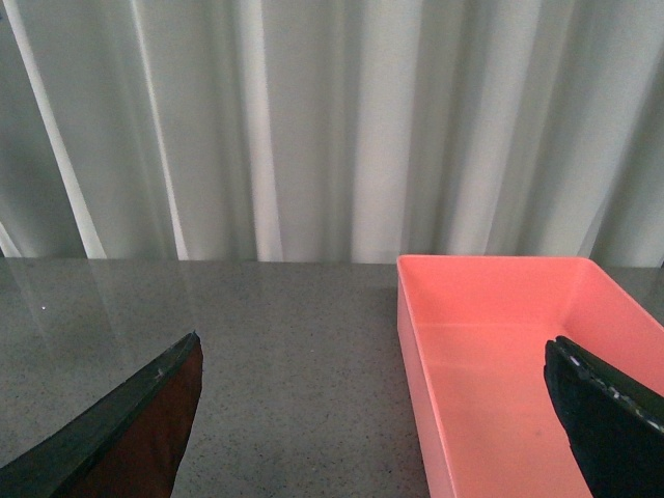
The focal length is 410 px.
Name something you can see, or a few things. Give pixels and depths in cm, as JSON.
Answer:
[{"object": "bin", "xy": [488, 296], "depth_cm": 54.1}]

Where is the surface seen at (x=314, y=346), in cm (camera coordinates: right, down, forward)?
(-2.2, 11.8, 52.9)

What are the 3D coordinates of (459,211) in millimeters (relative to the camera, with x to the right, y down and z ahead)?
(207, -70, 672)

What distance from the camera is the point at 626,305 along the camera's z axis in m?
0.45

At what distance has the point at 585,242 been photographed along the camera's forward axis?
2.183 feet

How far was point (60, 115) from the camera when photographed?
582 mm

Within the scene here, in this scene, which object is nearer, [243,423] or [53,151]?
[243,423]

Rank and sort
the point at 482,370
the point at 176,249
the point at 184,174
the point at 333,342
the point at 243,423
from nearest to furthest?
the point at 243,423, the point at 482,370, the point at 333,342, the point at 184,174, the point at 176,249

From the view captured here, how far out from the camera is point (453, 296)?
0.54m

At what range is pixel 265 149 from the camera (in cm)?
61.1

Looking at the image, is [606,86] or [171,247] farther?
[171,247]

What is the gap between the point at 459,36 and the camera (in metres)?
0.56

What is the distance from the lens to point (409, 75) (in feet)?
1.83

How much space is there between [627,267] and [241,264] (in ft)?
2.19

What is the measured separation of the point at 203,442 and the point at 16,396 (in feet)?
0.77

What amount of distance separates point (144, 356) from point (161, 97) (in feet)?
1.15

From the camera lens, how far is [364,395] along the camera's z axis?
0.46m

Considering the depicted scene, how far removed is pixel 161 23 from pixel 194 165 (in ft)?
0.64
